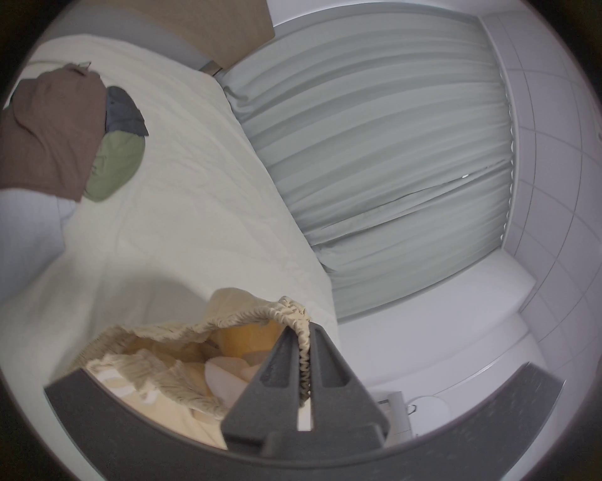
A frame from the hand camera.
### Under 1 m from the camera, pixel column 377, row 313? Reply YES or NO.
NO.

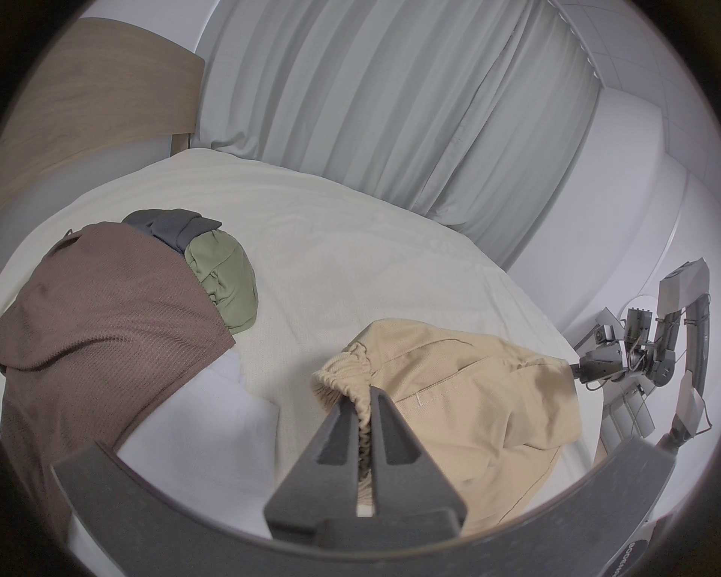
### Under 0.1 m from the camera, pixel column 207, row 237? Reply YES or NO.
NO.

